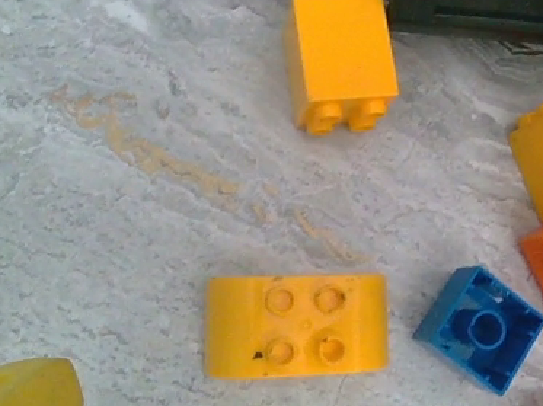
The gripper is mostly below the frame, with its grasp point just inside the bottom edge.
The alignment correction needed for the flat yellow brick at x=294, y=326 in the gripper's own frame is 0.022 m to the left and 0.050 m down.
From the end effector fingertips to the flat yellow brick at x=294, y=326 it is 0.093 m.
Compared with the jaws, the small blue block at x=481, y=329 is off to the right.
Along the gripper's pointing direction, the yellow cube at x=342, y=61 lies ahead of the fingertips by 0.120 m.
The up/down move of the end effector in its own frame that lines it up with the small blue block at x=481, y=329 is 0.064 m down.
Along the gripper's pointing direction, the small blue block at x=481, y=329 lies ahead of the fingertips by 0.090 m.
